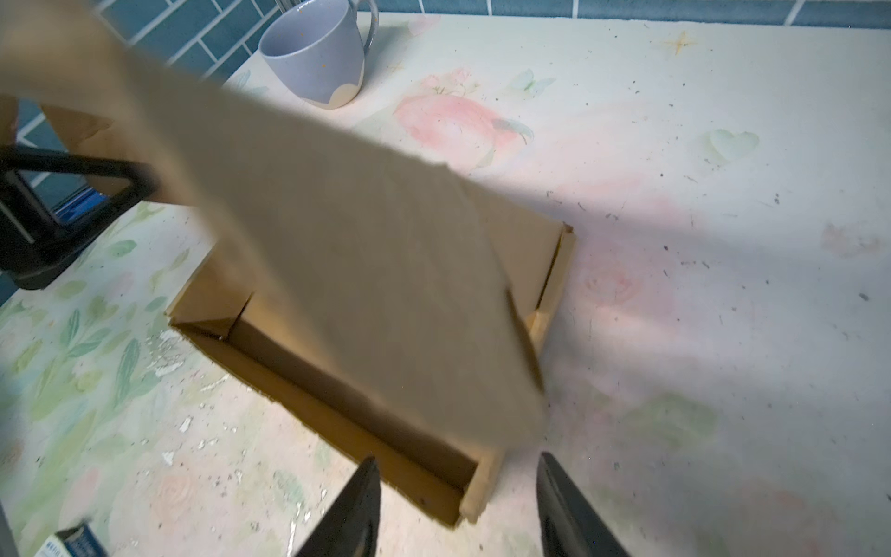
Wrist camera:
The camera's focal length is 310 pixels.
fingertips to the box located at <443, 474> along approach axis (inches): 2.8
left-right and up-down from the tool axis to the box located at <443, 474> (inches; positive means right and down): [-0.2, 4.2]
